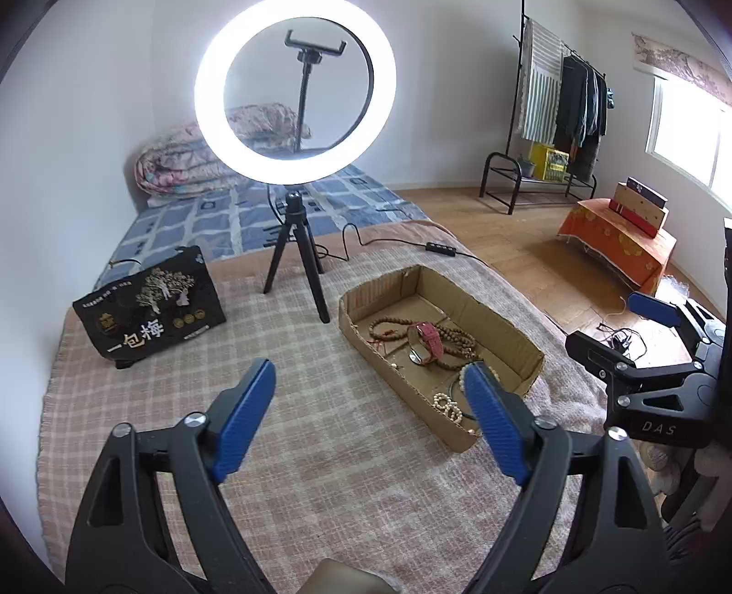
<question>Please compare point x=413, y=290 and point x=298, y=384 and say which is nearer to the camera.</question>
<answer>Point x=298, y=384.</answer>
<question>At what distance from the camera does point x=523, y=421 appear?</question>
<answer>0.073 metres.</answer>
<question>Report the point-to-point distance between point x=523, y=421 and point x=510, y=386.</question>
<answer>0.318 metres.</answer>
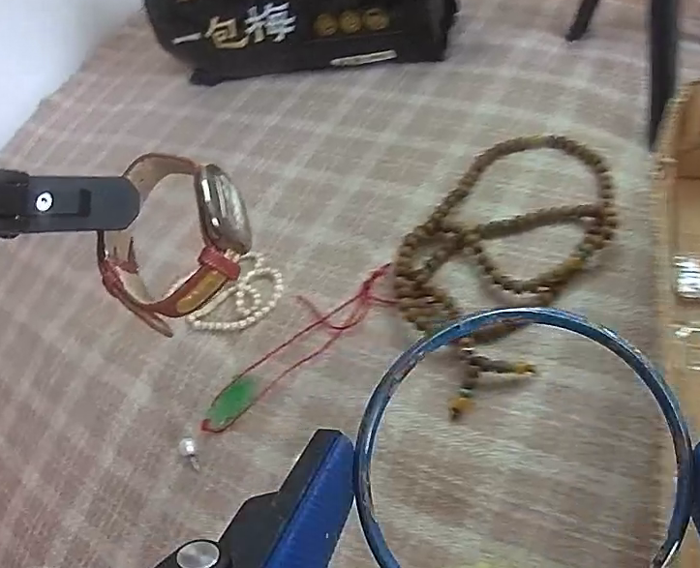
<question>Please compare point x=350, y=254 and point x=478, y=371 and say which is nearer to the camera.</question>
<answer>Point x=478, y=371.</answer>
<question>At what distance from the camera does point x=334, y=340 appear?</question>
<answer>0.279 metres.</answer>
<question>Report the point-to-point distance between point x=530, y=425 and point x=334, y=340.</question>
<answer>0.100 metres.</answer>
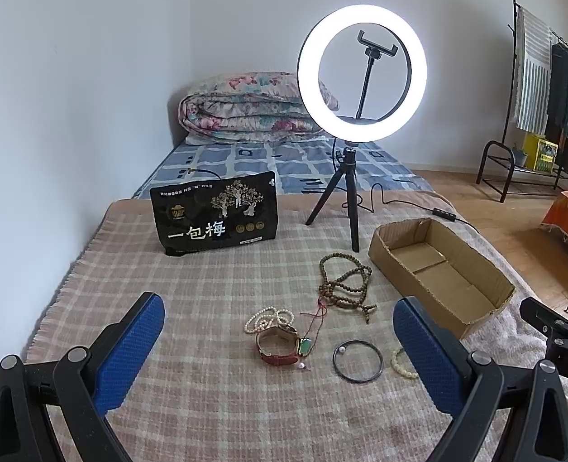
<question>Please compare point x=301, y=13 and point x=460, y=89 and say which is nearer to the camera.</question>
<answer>Point x=301, y=13.</answer>
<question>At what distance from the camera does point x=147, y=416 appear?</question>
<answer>0.251 metres.</answer>
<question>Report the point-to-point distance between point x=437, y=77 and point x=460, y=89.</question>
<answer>0.235 metres.</answer>
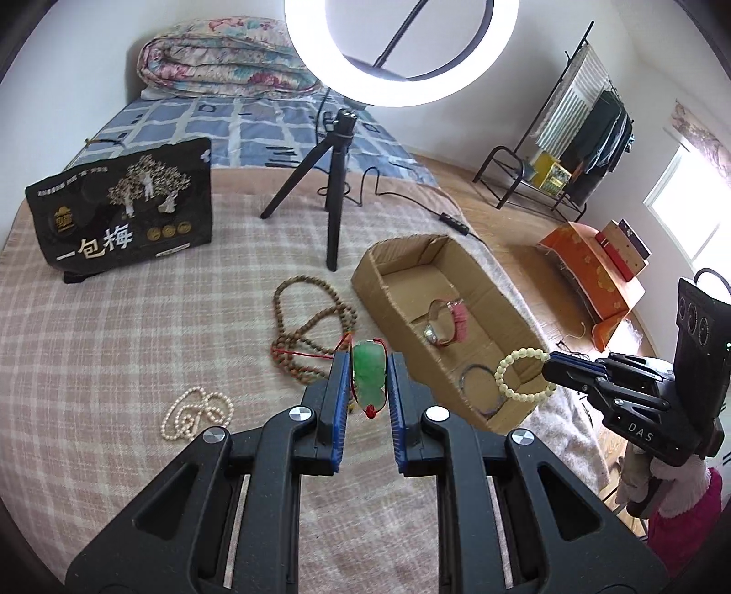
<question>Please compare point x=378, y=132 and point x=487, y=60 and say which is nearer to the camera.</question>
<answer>Point x=487, y=60.</answer>
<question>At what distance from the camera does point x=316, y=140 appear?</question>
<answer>0.655 metres.</answer>
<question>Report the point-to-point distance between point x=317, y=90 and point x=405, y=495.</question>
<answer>1.191 metres.</answer>
